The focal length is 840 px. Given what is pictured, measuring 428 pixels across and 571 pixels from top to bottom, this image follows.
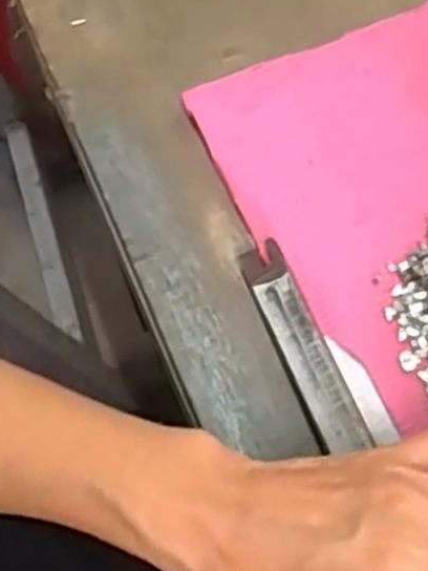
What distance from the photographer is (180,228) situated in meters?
0.424

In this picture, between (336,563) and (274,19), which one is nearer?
(336,563)

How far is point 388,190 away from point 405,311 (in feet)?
0.218

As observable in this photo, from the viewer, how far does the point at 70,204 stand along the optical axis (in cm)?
111.6

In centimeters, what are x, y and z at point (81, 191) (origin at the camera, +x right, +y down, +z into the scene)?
(-17.9, -12.8, 114.0)

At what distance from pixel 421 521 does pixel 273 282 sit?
0.435 ft

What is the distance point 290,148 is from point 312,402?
5.08 inches

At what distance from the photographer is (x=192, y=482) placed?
328 millimetres

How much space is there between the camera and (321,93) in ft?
1.416

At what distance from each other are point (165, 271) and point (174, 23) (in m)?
0.149

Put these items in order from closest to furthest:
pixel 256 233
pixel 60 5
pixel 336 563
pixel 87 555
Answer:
1. pixel 336 563
2. pixel 256 233
3. pixel 60 5
4. pixel 87 555

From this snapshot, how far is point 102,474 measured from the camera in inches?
12.96

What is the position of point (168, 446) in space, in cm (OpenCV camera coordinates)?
(-1.7, 6.2, 33.9)

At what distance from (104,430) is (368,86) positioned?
22.3 centimetres

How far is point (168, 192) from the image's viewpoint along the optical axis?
0.431 meters

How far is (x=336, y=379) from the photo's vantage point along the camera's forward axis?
1.230ft

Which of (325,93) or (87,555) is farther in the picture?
(87,555)

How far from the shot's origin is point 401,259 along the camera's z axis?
40.2 centimetres

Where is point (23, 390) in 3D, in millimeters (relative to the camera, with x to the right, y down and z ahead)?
(-77, 42, 358)

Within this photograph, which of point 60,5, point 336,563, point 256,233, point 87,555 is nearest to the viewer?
point 336,563

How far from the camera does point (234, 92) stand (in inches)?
16.97

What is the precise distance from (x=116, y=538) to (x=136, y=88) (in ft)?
0.779
